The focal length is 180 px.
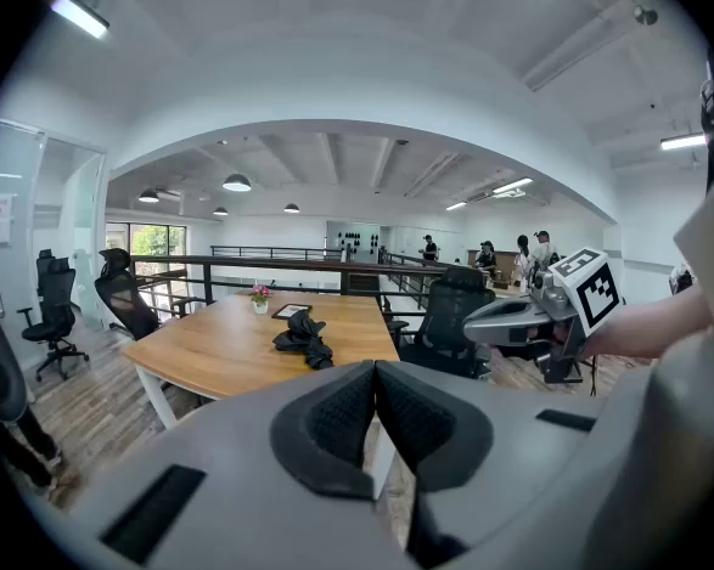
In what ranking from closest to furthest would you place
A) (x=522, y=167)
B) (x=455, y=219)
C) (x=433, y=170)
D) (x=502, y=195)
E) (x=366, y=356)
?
(x=366, y=356), (x=522, y=167), (x=502, y=195), (x=433, y=170), (x=455, y=219)

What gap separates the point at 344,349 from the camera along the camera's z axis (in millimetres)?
652

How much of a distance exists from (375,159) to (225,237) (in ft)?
19.05

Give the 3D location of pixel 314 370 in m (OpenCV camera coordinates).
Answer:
(-0.129, 0.255, 0.524)

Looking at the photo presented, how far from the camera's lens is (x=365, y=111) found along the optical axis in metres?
1.11

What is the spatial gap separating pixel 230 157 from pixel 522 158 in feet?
19.39

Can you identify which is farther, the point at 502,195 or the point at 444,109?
the point at 502,195

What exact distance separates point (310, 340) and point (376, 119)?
161.4 cm

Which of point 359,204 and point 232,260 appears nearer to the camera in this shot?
point 232,260

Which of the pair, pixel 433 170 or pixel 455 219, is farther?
pixel 455 219

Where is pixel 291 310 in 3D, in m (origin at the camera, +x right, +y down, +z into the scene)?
(-0.353, 0.139, 0.964)

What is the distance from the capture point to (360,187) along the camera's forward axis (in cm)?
548.0

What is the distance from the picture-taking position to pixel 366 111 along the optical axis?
1.11 meters

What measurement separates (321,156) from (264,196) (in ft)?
8.52

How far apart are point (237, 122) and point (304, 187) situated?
15.634 feet

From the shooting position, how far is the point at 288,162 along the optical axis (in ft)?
14.03

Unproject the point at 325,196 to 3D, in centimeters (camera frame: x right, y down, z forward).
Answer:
(-105.3, -286.0, 552.0)

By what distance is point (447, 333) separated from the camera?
1.25 meters

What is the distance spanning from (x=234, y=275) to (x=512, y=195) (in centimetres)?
831.8

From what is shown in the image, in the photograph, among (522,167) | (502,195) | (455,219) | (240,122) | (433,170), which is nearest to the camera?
(240,122)

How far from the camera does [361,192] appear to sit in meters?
5.48

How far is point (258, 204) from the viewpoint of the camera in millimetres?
5532

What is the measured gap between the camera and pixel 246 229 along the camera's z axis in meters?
5.90
